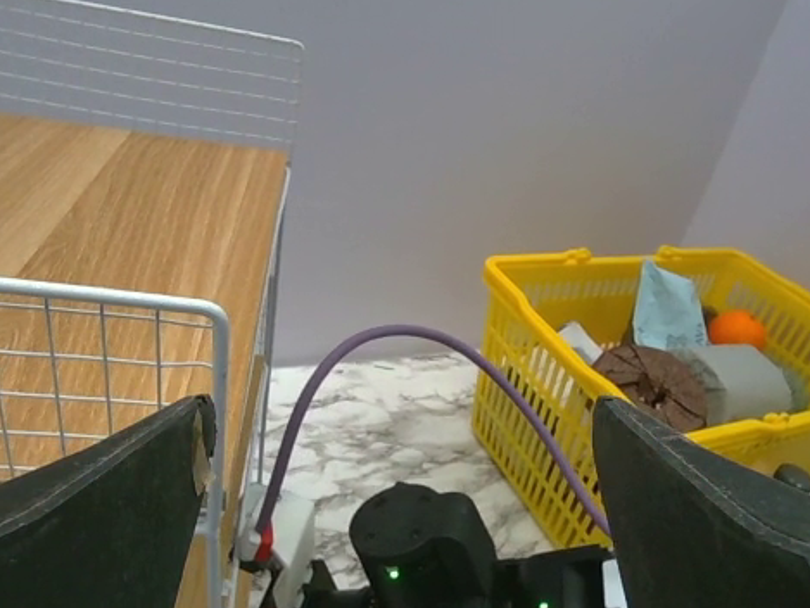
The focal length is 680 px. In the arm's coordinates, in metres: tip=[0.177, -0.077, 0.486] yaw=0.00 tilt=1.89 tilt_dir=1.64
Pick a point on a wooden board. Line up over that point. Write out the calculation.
Wooden board: at (0, 194)
Spot straight below the gripper: (360, 585)
Error right in the image: about -0.188 m
Error up in the image: about 0.183 m
Image right, in the arm's axes = (cos(yaw), sin(yaw)) = (cos(0.00), sin(0.00)) = (1.000, 0.000)
Image up, in the arm's axes = (-sin(yaw), cos(yaw)) = (0.000, 1.000)
Move = error right * image right + error up * image up = -0.188 * (1.000, 0.000) + 0.183 * (0.000, 1.000) = (-0.188, 0.183) m
New position = tip + move = (0.177, -0.077) + (-0.188, 0.183) = (-0.011, 0.106) m
Length of the move = sqrt((-0.188)^2 + 0.183^2) = 0.262 m
Lined up to begin with (within 0.02 m)? 0.262 >= 0.02, so no
